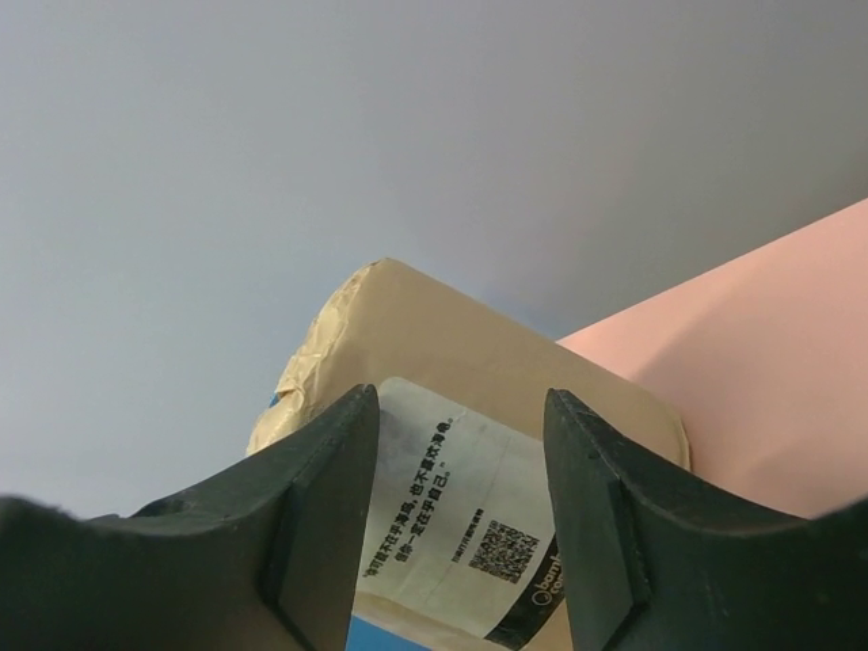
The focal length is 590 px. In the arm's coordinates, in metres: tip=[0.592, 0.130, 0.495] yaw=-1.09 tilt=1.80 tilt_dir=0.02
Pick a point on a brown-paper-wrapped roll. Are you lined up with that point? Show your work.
Brown-paper-wrapped roll: pixel (461, 579)
Going straight down, the gripper lands at: (705, 509)
Error right in the image ≈ -0.041 m
Error up in the image ≈ -0.014 m
Image right, in the arm's axes = (cos(yaw), sin(yaw)) = (cos(-1.09), sin(-1.09)) = (0.462, -0.887)
Image up, in the arm's axes = (-sin(yaw), cos(yaw)) = (0.887, 0.462)
Move = error right * image right + error up * image up = -0.041 * (0.462, -0.887) + (-0.014) * (0.887, 0.462) = (-0.031, 0.030) m
Target = tip + move = (0.592, 0.130) + (-0.031, 0.030) = (0.561, 0.160) m
Distance to move = sqrt((-0.031)^2 + 0.030^2) = 0.043 m
Lined up (within 0.02 m)? 0.043 >= 0.02, so no
